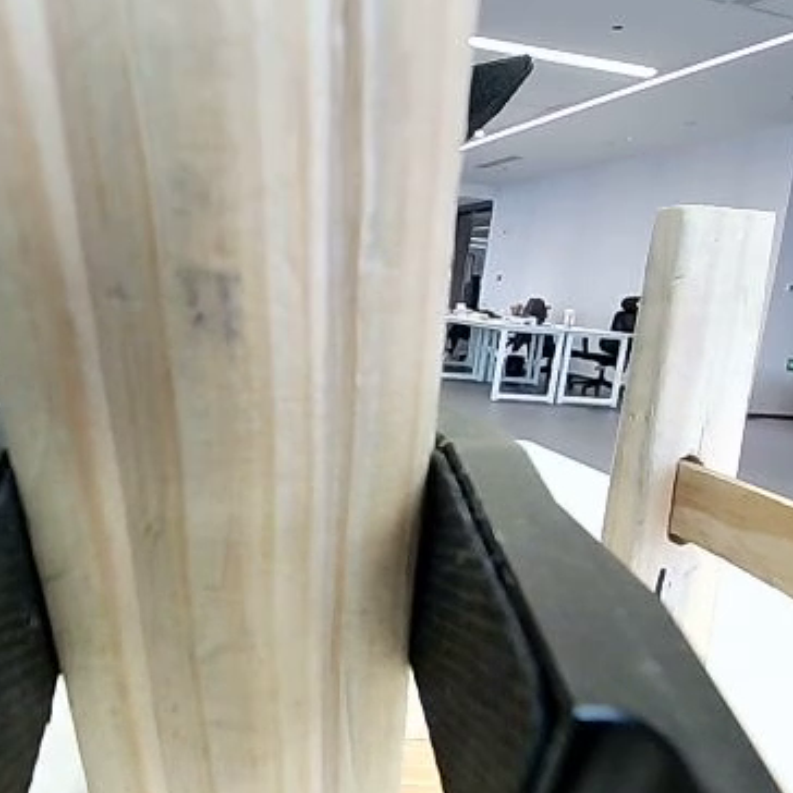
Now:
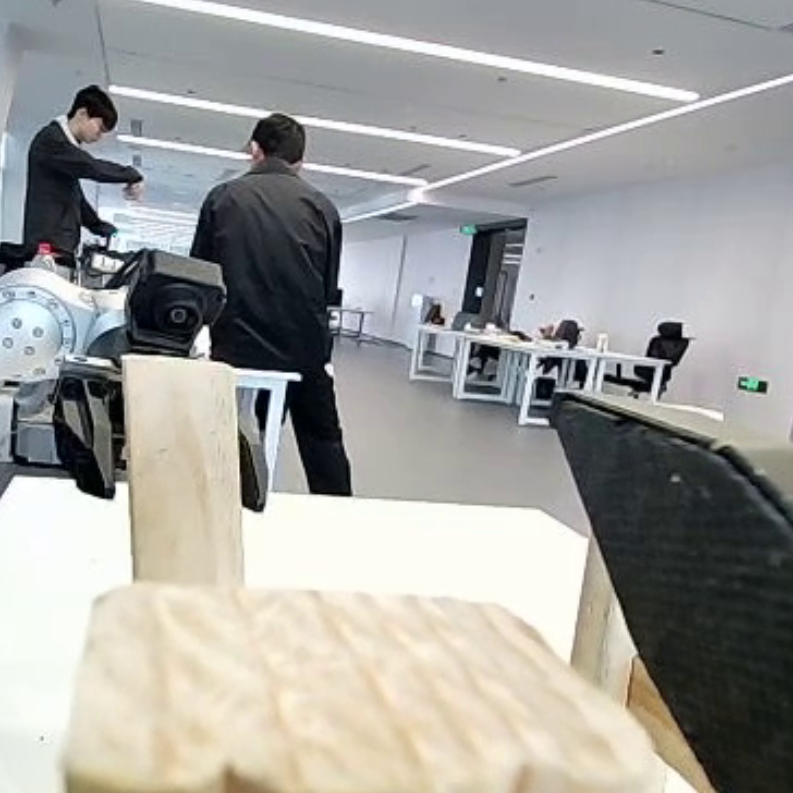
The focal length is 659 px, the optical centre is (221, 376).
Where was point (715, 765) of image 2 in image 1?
on the gripper
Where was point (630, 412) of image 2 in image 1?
on the gripper
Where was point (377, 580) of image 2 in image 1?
hidden
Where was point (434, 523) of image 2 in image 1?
hidden
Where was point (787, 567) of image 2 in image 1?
on the gripper
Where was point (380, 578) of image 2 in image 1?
hidden
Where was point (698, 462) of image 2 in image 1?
on the gripper
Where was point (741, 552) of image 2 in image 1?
on the gripper
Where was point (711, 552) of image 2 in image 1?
on the gripper
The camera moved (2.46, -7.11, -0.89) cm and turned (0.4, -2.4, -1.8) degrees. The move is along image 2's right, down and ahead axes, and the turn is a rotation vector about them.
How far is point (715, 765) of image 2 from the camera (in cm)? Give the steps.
Match in image 1: it moves with the camera, so can't triangulate
Estimated depth ≈ 6.5 cm
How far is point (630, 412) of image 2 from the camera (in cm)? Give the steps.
Match in image 1: it moves with the camera, so can't triangulate
Estimated depth ≈ 8.2 cm
